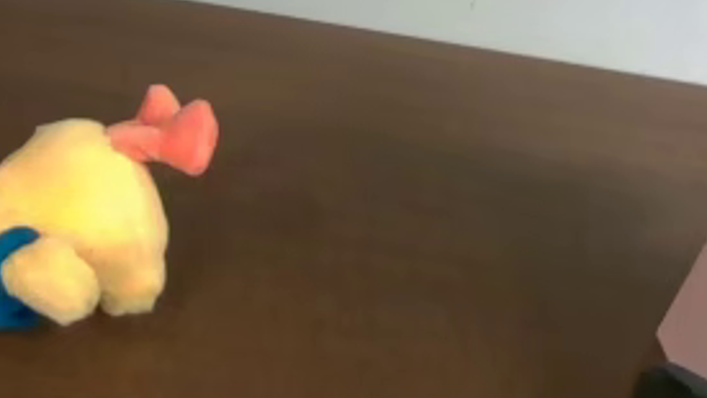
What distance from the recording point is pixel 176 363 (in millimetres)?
320

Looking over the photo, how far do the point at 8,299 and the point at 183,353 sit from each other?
7.0cm

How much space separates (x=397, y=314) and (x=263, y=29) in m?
0.281

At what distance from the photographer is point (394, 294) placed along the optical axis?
38.3 centimetres

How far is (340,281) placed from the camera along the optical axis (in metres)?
0.382

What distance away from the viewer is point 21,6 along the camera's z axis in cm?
53.4

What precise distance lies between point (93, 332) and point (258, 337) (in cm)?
6.6

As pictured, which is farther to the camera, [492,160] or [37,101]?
[492,160]

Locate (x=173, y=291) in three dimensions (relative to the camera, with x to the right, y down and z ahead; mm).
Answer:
(-77, 39, 350)

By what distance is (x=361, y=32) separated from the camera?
0.610 meters

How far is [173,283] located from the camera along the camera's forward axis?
35.5cm

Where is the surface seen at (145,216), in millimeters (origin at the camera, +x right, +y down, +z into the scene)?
(-80, 7, 314)

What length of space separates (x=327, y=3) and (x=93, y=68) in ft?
0.627

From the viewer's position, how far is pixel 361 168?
462mm

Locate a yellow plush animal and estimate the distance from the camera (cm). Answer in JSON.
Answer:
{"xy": [29, 242], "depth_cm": 29.2}

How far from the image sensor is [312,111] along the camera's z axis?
0.502 metres

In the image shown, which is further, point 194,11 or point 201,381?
point 194,11

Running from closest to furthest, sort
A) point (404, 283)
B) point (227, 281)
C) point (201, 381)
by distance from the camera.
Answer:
point (201, 381)
point (227, 281)
point (404, 283)
